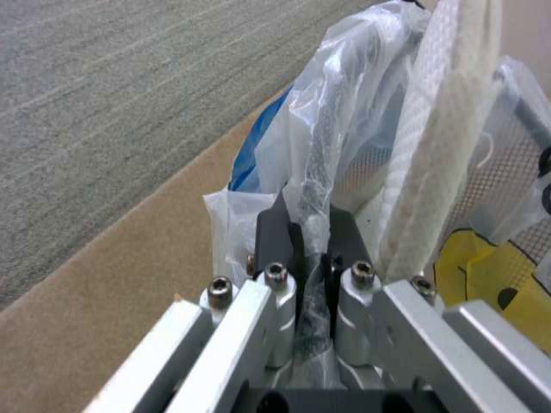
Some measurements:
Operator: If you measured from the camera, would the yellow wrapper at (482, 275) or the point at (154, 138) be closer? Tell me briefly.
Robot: The yellow wrapper at (482, 275), by the look of it.
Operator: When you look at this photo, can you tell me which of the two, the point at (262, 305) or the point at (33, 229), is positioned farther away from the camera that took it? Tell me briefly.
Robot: That would be the point at (33, 229).
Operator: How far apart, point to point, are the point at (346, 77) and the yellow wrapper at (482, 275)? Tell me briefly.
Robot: About 0.173 m, straight-line.
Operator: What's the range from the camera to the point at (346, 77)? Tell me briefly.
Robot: Somewhere near 0.125 m.
